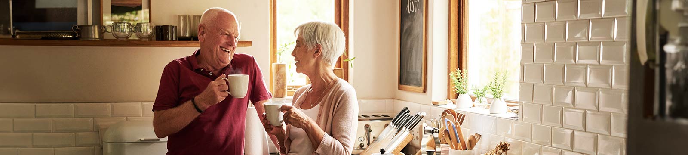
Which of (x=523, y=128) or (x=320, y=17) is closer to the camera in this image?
(x=523, y=128)

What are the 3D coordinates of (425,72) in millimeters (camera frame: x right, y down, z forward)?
(529, -29, 3463)

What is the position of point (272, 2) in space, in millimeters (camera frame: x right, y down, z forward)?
(-516, -541, 3828)

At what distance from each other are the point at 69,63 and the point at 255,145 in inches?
69.3

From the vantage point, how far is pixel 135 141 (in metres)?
2.93

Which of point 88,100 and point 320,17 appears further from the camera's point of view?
point 320,17

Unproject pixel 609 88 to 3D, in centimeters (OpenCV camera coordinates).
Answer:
(93, 4, 185)

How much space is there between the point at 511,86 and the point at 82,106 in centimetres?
262

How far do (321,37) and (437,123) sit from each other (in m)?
1.20

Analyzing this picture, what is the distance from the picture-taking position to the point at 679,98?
15.0 inches

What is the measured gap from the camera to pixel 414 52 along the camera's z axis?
360 cm

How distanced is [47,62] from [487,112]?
268 centimetres

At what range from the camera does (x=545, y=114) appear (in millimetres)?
2162

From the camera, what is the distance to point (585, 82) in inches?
77.0

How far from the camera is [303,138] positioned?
1.93 m

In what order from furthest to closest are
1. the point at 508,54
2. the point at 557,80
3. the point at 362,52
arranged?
the point at 362,52 → the point at 508,54 → the point at 557,80

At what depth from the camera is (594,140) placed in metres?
1.93

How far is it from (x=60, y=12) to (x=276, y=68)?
4.50 feet

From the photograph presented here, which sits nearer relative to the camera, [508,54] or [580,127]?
[580,127]

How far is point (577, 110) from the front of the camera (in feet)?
6.56

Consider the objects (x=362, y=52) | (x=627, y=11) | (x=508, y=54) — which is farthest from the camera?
(x=362, y=52)

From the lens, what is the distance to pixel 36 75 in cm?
330

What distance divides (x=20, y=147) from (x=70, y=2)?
97cm
